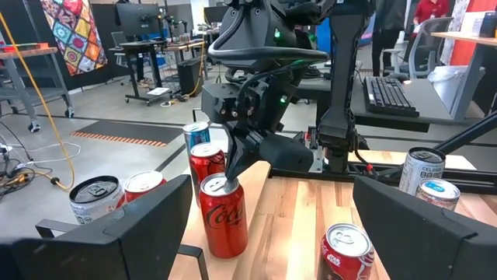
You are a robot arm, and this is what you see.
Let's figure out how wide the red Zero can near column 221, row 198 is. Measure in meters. 0.061 meters
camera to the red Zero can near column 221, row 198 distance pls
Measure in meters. 0.344 meters
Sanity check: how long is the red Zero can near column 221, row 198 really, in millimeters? 131 millimeters
